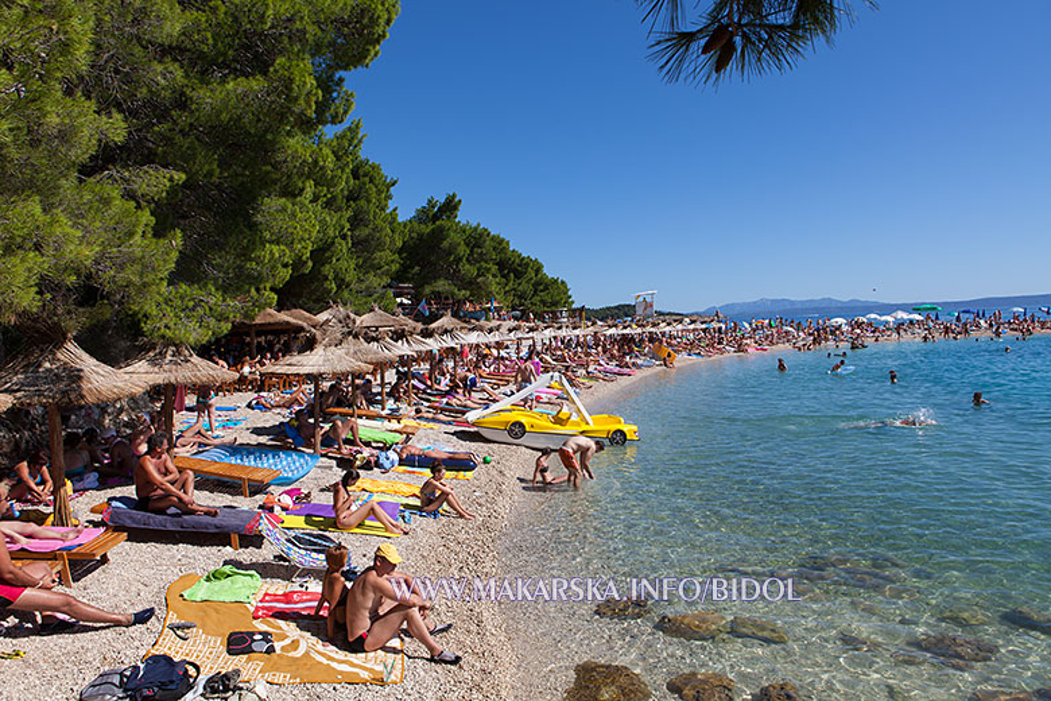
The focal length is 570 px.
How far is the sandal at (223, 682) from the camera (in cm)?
405.5
